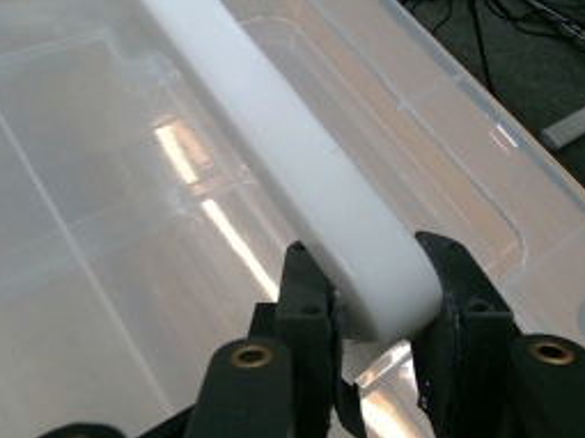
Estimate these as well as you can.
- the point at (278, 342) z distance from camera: 0.07 m
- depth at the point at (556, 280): 0.34 m
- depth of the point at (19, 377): 0.26 m
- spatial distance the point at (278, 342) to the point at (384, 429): 0.23 m
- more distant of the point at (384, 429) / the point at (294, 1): The point at (294, 1)
